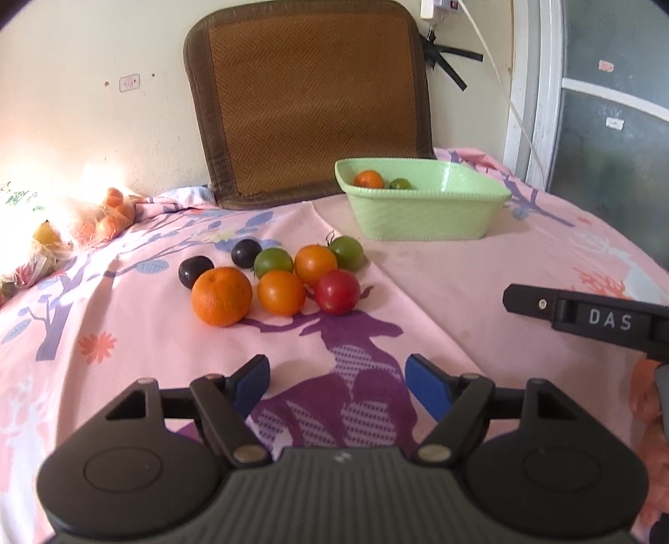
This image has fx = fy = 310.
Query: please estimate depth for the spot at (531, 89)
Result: around 49.0 cm
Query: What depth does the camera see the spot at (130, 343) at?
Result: around 17.2 cm
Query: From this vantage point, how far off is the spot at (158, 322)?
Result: around 19.0 cm
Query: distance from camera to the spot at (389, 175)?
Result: around 39.0 cm
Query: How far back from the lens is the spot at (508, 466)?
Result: around 5.0 cm
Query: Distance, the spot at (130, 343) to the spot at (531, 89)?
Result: around 80.3 cm
